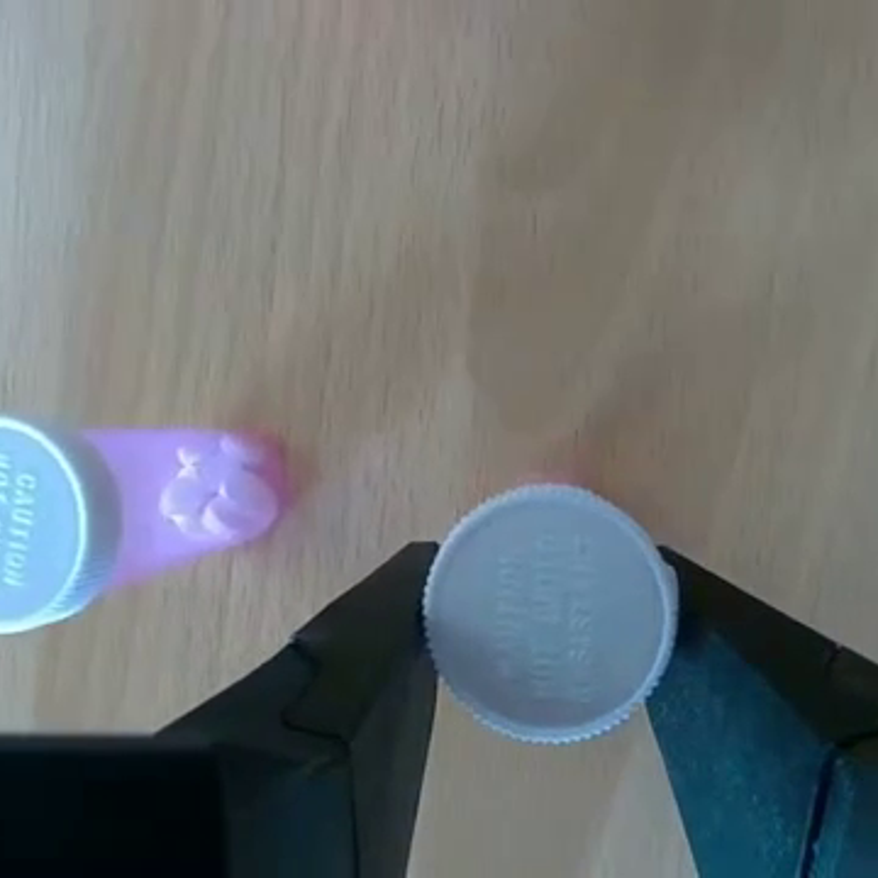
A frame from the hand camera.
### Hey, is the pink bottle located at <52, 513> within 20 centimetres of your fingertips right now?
Yes.

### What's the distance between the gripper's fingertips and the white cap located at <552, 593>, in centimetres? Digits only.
2.5

